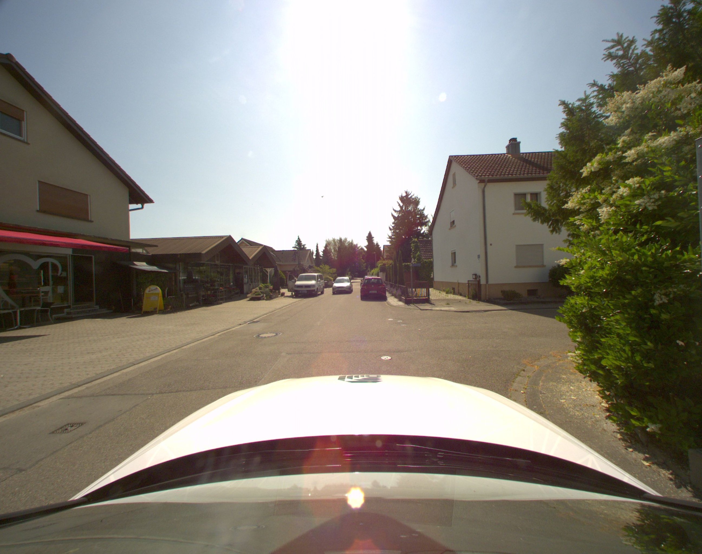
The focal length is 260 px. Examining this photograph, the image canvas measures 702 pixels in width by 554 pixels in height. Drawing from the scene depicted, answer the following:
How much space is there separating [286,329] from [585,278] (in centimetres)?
721

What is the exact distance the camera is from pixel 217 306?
15.6 m

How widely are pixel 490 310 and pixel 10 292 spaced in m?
19.4

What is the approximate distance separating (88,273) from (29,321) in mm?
3047

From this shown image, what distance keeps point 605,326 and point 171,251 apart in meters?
20.0

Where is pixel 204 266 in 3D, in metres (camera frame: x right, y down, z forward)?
(-12.84, -0.72, 22.31)

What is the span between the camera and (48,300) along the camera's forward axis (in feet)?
37.6

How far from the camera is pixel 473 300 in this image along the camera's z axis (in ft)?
46.5

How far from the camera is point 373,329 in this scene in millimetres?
7496

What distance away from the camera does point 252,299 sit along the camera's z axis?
1994 centimetres

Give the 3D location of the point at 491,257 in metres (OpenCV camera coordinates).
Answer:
(7.24, -0.92, 14.08)

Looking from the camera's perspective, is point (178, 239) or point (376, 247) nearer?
point (178, 239)

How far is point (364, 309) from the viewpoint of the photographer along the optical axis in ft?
40.0

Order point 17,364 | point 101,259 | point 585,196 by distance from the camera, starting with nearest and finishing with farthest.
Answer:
point 585,196 < point 17,364 < point 101,259

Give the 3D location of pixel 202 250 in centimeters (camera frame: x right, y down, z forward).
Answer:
(-960, -154, 1650)

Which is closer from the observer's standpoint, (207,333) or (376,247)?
(207,333)

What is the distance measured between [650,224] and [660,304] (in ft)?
2.25

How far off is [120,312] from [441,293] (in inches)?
746

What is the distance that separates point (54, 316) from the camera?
10833 mm

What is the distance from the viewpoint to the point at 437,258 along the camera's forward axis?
73.3 feet

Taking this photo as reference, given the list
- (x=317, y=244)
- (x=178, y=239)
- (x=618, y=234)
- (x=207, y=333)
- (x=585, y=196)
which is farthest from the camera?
(x=317, y=244)

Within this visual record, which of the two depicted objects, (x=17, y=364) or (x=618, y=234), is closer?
(x=618, y=234)

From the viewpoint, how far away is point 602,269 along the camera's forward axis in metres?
2.48
